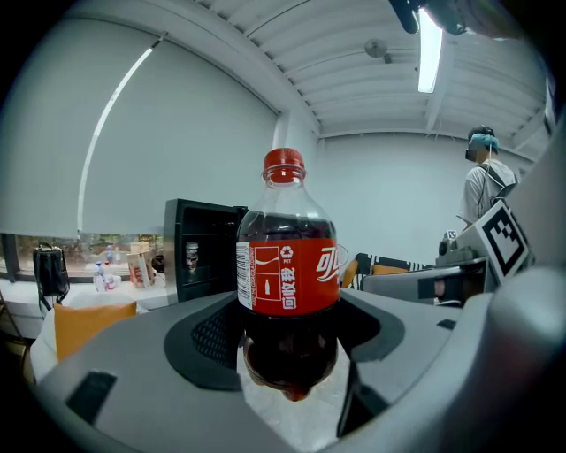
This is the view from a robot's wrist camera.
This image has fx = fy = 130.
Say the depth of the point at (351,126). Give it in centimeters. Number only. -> 197
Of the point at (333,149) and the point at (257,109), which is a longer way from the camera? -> point at (333,149)
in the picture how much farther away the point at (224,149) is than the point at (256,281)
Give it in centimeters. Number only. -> 108
